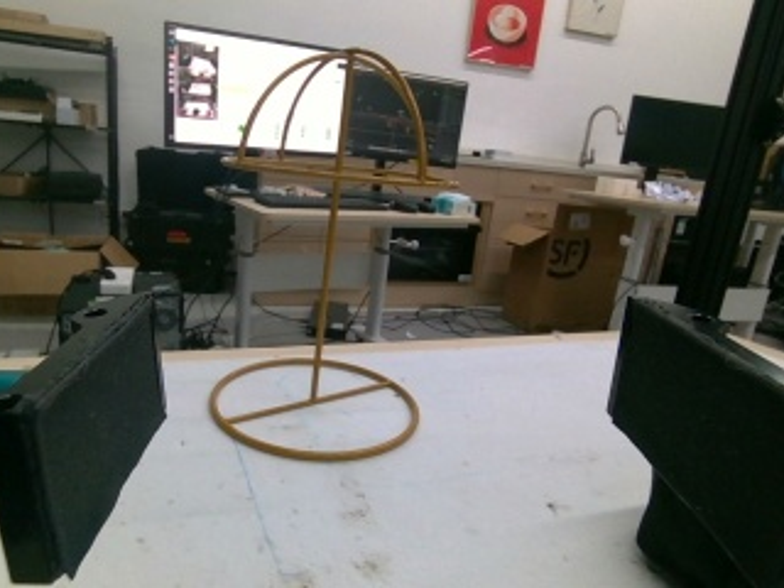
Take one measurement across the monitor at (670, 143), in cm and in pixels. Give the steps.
Actual size ≈ 34.0 cm
Opposite edges: (667, 168), (677, 102)
Size in the image = √((677 - 667)² + (168 - 102)²) = 67 px
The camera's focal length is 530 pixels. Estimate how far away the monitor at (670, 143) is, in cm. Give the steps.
Distance from the camera = focal length · actual size / size in the image = 530 · 34.0 / 67 = 269.0 cm
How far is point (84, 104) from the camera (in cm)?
274.4
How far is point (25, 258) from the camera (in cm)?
226.6
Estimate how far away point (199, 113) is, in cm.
168.1
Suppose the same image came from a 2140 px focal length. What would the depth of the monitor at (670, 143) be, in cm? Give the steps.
Distance from the camera = focal length · actual size / size in the image = 2140 · 34.0 / 67 = 1086.0 cm
